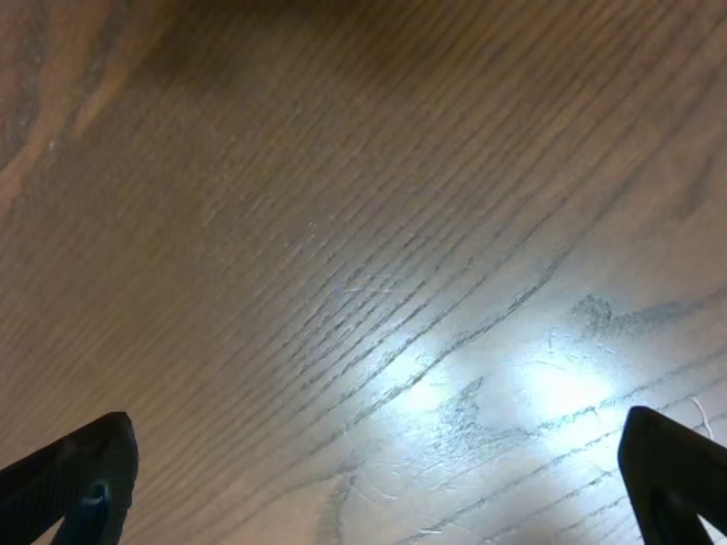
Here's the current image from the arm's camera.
> Which of the spot at 99,406 and the spot at 21,186 is at the front, depth-wise?
The spot at 21,186
> Where along the depth axis is the spot at 324,518, counting from the camera?
23.7 centimeters
> The spot at 217,50 vs the spot at 44,516: is the first one nearer the camera?
No
> Camera-to-spot at 433,414 range?
21.4 centimeters
> What depth would a depth sensor at the camera report for the spot at 270,515?
23.9 centimeters
